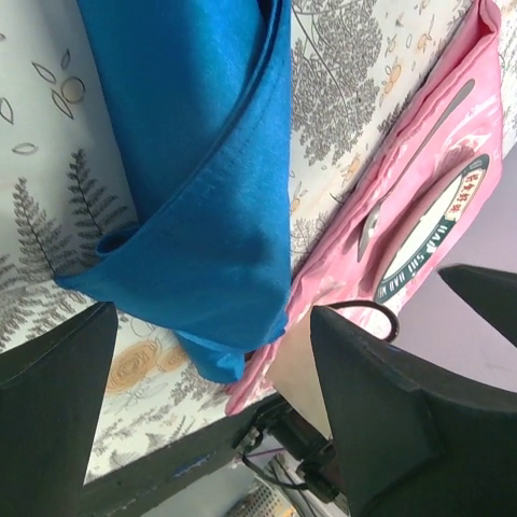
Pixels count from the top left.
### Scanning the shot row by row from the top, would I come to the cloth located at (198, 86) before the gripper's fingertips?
Yes

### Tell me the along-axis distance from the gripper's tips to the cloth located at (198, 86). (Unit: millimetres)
About 14 mm

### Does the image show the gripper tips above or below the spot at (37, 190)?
Below

